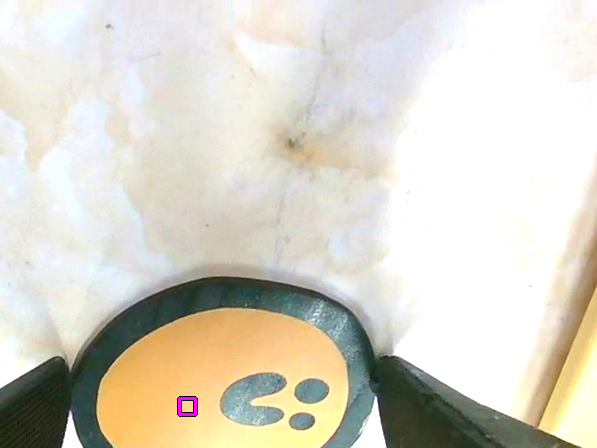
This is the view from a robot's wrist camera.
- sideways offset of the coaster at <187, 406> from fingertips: 1.1 cm left
